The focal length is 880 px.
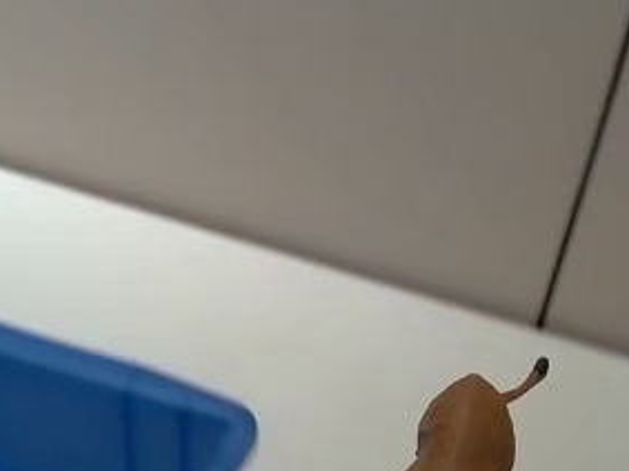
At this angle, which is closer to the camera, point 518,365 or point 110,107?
point 518,365

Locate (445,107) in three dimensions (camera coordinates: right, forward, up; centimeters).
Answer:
(6.9, 45.8, 6.5)

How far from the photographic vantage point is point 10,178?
0.576 m

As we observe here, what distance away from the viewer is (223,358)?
450mm

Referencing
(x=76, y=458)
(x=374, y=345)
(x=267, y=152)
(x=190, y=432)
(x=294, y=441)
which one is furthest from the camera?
(x=267, y=152)

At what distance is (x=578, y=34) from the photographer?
41.4 cm

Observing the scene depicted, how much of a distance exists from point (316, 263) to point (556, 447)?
0.190 m

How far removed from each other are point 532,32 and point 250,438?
241 mm

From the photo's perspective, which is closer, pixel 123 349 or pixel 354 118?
pixel 123 349

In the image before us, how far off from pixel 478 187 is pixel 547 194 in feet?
0.122

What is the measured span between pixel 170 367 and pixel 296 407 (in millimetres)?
68

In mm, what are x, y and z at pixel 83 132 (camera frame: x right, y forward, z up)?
(-141, 559, 62)

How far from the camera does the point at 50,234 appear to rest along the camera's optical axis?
0.528 meters

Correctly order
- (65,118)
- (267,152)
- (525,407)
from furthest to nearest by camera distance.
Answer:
(65,118)
(267,152)
(525,407)

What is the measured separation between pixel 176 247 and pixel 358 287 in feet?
0.365

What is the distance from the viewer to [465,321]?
0.491 meters

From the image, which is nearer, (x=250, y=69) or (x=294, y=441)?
(x=294, y=441)

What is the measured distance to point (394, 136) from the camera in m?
0.477

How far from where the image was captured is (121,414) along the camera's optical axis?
0.331m

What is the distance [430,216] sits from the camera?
49.1 centimetres

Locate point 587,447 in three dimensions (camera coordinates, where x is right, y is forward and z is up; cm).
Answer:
(13.4, 41.3, -10.4)

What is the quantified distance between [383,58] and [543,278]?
0.148 m

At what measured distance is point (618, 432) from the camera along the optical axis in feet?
1.391
